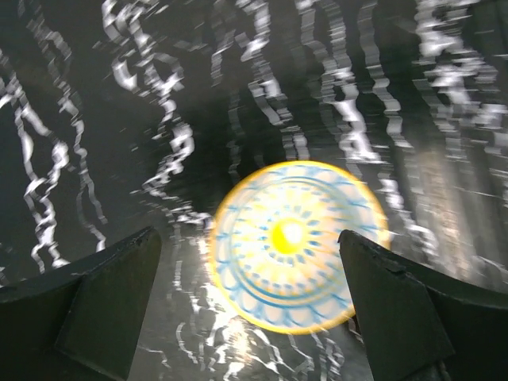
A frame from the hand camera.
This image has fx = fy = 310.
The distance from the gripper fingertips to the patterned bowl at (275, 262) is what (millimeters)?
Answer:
roughly 113 millimeters
